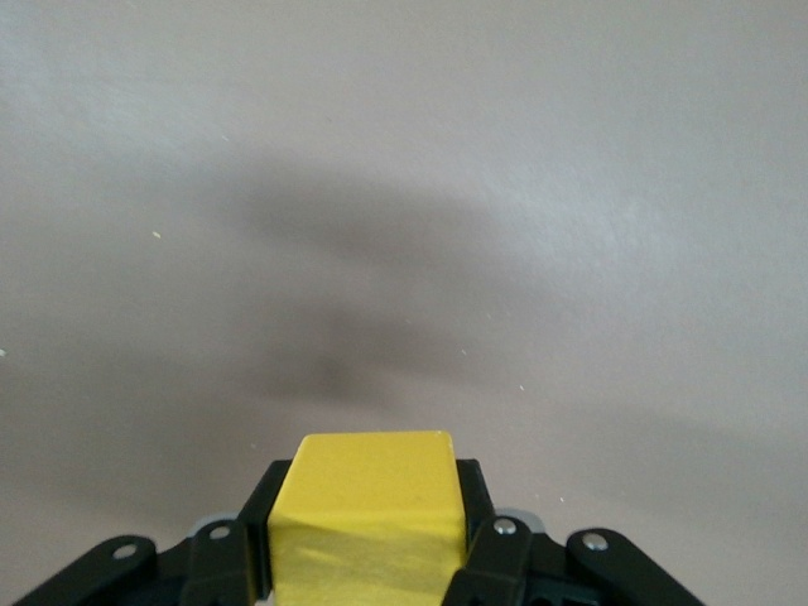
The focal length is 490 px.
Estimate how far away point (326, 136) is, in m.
0.29
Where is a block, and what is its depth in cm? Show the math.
Location: (366, 523)
Edge pixels: (269, 518), (463, 518)
Span in pixels = 463 - 269 = 194 px
Actual span ~ 4.8 cm
Distance = focal length * actual span / span in pixels = 490 * 4.8 / 194 = 12.1 cm
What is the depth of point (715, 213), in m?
0.27
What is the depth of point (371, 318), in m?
0.30
